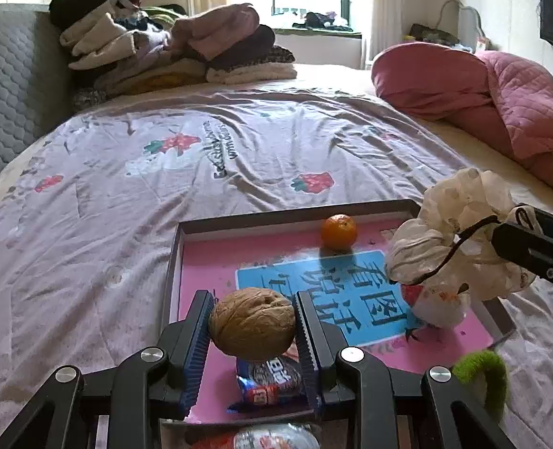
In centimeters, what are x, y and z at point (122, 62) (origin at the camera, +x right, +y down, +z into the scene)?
(-61.1, -65.8, 93.6)

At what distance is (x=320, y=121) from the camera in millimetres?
632

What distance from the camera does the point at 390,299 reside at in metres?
0.27

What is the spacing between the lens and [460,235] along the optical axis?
0.12 meters

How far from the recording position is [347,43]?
249.0cm

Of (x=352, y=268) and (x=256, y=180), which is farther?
(x=256, y=180)

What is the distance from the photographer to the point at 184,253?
317 mm

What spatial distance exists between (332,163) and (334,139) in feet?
0.30

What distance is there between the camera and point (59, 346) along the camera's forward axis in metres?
0.20

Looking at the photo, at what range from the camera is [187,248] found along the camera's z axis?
32.3 cm

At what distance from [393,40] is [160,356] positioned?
3229 mm

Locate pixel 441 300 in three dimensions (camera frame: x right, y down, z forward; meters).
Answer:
(0.138, 0.063, 0.211)

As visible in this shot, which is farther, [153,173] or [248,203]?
[153,173]

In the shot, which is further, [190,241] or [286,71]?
[286,71]

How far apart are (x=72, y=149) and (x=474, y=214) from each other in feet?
2.37

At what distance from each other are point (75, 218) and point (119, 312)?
0.667 ft

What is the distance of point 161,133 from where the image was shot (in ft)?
1.93

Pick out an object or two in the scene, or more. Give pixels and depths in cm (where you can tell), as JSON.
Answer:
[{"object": "pink quilt", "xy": [522, 111]}, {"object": "shallow pink-lined tray", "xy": [184, 278], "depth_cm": 28.8}, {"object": "brown walnut", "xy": [252, 320], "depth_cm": 9.6}, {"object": "blue snack packet", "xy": [272, 382], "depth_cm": 17.8}]
